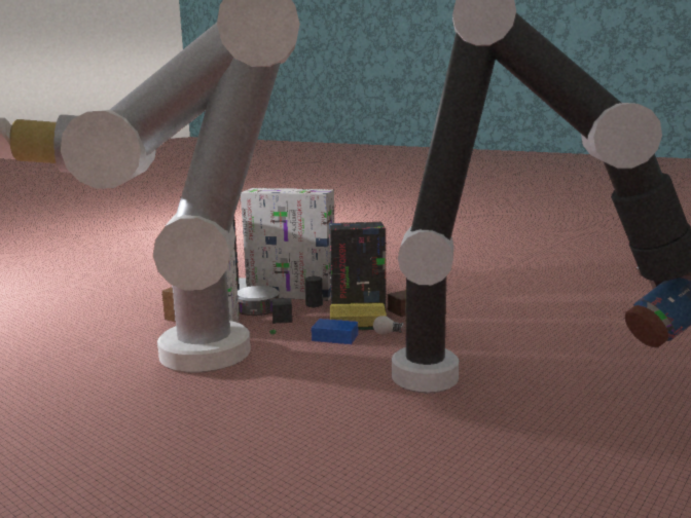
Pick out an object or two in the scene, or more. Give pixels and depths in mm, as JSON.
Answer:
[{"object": "cylinder", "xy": [314, 291], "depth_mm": 1211}, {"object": "box", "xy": [358, 262], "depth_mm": 1137}, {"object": "block", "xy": [282, 310], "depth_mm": 1135}]

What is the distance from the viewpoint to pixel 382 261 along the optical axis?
3.737 feet

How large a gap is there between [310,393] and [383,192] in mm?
1787

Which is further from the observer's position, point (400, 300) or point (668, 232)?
point (400, 300)

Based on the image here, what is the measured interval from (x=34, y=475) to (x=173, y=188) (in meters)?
2.243

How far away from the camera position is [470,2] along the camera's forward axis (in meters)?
0.736

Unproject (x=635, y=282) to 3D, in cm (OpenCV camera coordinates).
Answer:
(61.4, 4.9, 134.0)

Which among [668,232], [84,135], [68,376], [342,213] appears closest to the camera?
[668,232]

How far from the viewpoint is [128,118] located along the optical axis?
0.885 m

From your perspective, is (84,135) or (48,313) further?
(48,313)

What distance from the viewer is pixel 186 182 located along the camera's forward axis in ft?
3.023

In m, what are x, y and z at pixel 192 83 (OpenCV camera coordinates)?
(-0.211, -0.243, 0.873)

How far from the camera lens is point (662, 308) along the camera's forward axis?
78.3 centimetres

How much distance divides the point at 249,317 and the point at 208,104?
43.0 cm

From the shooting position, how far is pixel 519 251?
161.3 cm

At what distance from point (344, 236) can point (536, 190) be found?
5.413 ft

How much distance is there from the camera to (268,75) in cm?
88.4

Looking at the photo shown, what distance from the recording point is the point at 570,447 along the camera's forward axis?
72.9 centimetres
